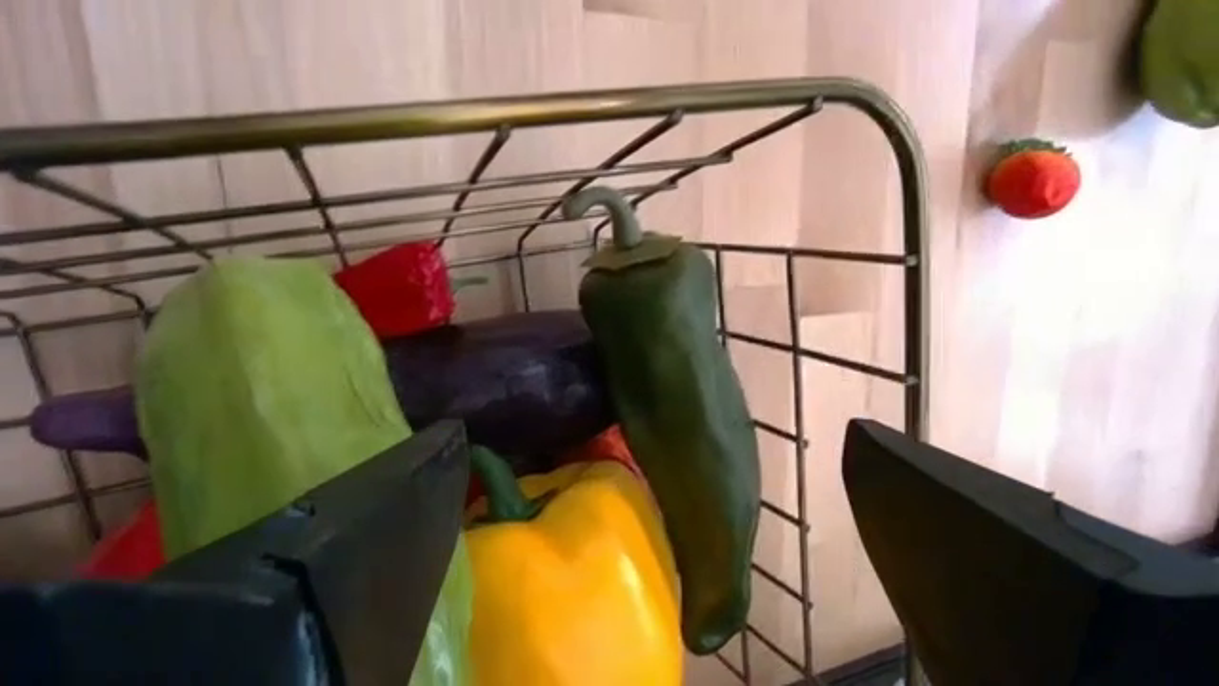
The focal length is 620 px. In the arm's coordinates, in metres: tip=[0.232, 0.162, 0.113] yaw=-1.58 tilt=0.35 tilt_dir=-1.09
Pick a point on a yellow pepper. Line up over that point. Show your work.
Yellow pepper: at (570, 591)
Where the gripper would land: (557, 350)
Gap right in the image ≈ -0.010 m, after correcting for the viewing angle (in raw pixels, the point is right of the landing spot)
Gap up in the image ≈ -0.047 m
Image right, in the arm's axes = (cos(yaw), sin(yaw)) = (cos(-1.58), sin(-1.58)) = (-0.009, -1.000)
Image up, in the arm's axes = (-sin(yaw), cos(yaw)) = (1.000, -0.009)
Move = gap right × image right + gap up × image up = -0.010 × (-0.009, -1.000) + (-0.047) × (1.000, -0.009) = (-0.047, 0.010) m
Target = tip + move = (0.232, 0.162) + (-0.047, 0.010) = (0.185, 0.172) m
Distance to move = √((-0.047)² + 0.010²) = 0.048 m
Already lined up (within 0.02 m)? 0.048 ≥ 0.02, so no
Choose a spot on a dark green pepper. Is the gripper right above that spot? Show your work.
Dark green pepper: at (671, 412)
Where the gripper would land: (557, 350)
Gap right in the image ≈ 0.021 m
Gap up in the image ≈ -0.010 m
Image right, in the arm's axes = (cos(yaw), sin(yaw)) = (cos(-1.58), sin(-1.58)) = (-0.009, -1.000)
Image up, in the arm's axes = (-sin(yaw), cos(yaw)) = (1.000, -0.009)
Move = gap right × image right + gap up × image up = 0.021 × (-0.009, -1.000) + (-0.010) × (1.000, -0.009) = (-0.010, -0.021) m
Target = tip + move = (0.232, 0.162) + (-0.010, -0.021) = (0.222, 0.141) m
Distance to move = √((-0.010)² + (-0.021)²) = 0.023 m
Lined up (within 0.02 m)? 0.023 ≥ 0.02, so no
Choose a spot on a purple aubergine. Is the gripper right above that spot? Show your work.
Purple aubergine: at (484, 382)
Where the gripper would land: (557, 350)
Gap right in the image ≈ -0.022 m
Gap up in the image ≈ -0.008 m
Image right, in the arm's axes = (cos(yaw), sin(yaw)) = (cos(-1.58), sin(-1.58)) = (-0.009, -1.000)
Image up, in the arm's axes = (-sin(yaw), cos(yaw)) = (1.000, -0.009)
Move = gap right × image right + gap up × image up = -0.022 × (-0.009, -1.000) + (-0.008) × (1.000, -0.009) = (-0.008, 0.022) m
Target = tip + move = (0.232, 0.162) + (-0.008, 0.022) = (0.224, 0.184) m
Distance to move = √((-0.008)² + 0.022²) = 0.023 m
Lined up (within 0.02 m)? 0.023 ≥ 0.02, so no
